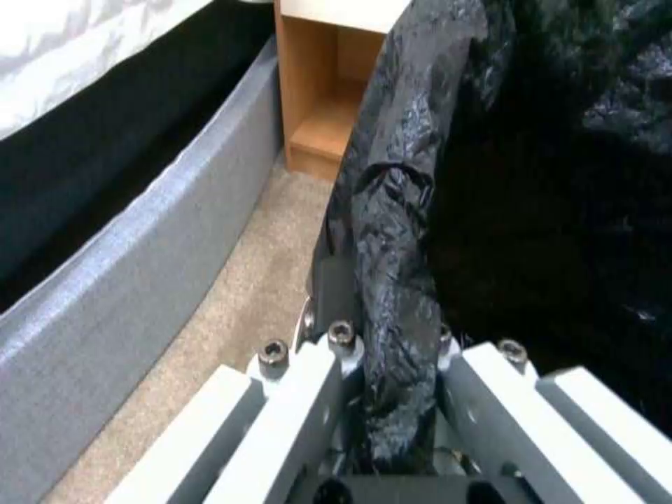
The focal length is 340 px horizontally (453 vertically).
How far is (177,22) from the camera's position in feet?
1.530

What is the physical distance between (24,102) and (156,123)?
17.4 cm

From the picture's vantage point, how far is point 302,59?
750 millimetres

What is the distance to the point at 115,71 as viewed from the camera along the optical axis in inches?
16.63

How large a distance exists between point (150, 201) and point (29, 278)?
0.151 m

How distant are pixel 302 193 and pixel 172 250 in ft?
1.075

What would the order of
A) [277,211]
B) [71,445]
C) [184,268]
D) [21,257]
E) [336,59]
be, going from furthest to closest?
[336,59], [277,211], [184,268], [71,445], [21,257]

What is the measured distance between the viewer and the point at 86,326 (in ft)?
1.365

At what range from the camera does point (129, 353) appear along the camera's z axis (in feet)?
1.592

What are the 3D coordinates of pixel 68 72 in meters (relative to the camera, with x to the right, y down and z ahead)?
(-0.283, -0.141, 0.360)

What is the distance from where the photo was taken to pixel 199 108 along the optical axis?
22.77 inches

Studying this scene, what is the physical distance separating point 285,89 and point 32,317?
20.44 inches

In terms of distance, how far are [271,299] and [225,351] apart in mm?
104

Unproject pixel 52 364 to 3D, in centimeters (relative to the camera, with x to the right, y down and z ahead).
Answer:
(-32.7, 10.1, 39.1)

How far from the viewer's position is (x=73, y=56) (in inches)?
14.18

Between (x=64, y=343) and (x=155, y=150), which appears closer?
(x=64, y=343)

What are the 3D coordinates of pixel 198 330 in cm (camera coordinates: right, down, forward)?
(-22.9, 10.4, 57.5)

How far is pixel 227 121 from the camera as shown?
613 millimetres

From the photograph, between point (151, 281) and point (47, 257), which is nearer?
point (47, 257)

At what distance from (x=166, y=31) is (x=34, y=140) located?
7.48 inches

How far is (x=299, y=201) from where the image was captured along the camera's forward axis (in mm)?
762

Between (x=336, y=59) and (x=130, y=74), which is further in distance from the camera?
(x=336, y=59)

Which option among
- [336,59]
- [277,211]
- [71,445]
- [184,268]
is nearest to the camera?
[71,445]
